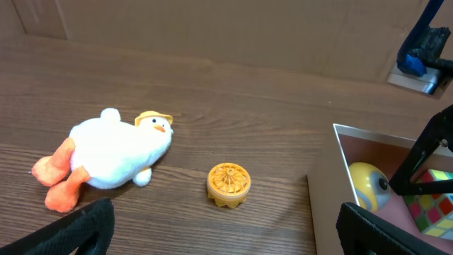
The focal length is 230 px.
in the image, relative to the yellow disc, is the duck left or right? Left
Lateral avoidance of the coloured puzzle cube located at column 429, row 207: which direction should the gripper move? Left
The duck is the goal: which vertical direction on screen gets the coloured puzzle cube located at column 429, row 207 there? Up
